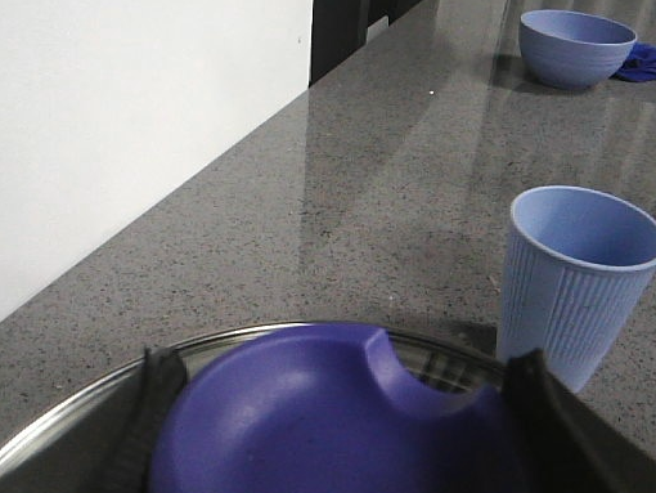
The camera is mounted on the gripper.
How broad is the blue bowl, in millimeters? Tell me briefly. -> The estimated width of the blue bowl is 130 millimetres.
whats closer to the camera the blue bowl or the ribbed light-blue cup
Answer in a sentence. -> In the comparison between the blue bowl and the ribbed light-blue cup, the closer to the camera is the ribbed light-blue cup.
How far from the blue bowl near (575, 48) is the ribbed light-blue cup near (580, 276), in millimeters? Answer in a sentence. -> The blue bowl lies at a distance from the ribbed light-blue cup of about 521 millimetres.
